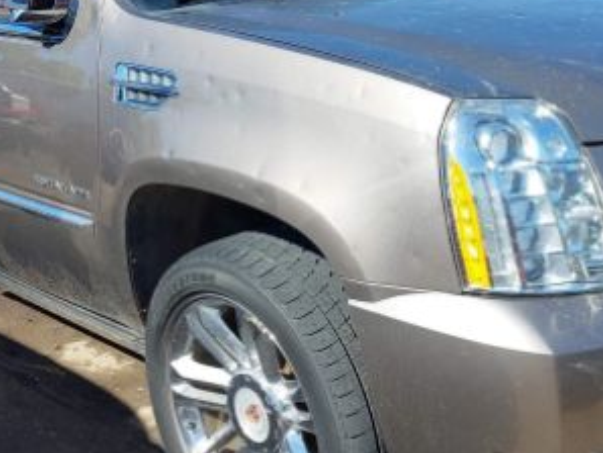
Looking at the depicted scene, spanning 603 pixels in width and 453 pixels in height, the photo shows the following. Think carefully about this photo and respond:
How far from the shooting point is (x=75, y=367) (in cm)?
433

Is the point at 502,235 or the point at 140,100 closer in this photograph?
the point at 502,235

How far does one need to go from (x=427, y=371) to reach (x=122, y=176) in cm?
112

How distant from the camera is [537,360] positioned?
202cm

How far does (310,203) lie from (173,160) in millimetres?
516

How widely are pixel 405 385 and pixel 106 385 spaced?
2159mm

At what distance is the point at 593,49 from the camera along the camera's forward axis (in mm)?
2383

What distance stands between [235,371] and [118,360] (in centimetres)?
166

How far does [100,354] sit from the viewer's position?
14.5ft

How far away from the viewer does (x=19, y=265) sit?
12.2ft

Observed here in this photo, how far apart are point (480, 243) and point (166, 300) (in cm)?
104

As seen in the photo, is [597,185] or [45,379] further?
[45,379]

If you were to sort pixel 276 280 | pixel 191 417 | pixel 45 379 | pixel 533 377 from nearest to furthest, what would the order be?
pixel 533 377, pixel 276 280, pixel 191 417, pixel 45 379

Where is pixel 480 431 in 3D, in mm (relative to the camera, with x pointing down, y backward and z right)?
(408, -2141, 357)

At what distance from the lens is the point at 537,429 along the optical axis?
2.07 meters

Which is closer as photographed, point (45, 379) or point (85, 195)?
point (85, 195)

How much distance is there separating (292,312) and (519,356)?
0.58m

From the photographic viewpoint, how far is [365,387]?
2.35m

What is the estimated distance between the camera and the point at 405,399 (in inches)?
87.8

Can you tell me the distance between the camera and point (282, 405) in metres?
2.69

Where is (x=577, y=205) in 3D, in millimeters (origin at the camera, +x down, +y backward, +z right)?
(-42, -2101, 549)

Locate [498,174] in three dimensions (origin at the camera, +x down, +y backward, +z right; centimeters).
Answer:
(-10, -210, 39)

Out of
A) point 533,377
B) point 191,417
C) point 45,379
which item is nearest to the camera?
point 533,377
